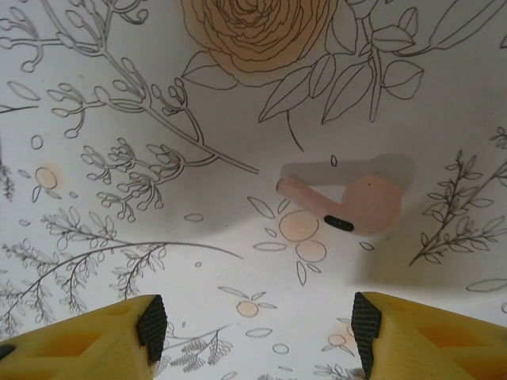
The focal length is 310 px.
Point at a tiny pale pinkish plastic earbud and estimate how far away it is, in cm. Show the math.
Position in the image: (368, 210)
Endpoints: (299, 206), (401, 204)
Size in pixels = √((401 - 299)² + (206 - 204)²) = 102 px
Physical size ≈ 2.9 cm
Distance = focal length · physical size / size in pixels = 310 · 2.9 / 102 = 8.8 cm
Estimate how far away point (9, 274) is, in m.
0.143
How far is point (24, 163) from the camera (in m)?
0.113
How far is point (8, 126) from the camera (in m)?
0.108
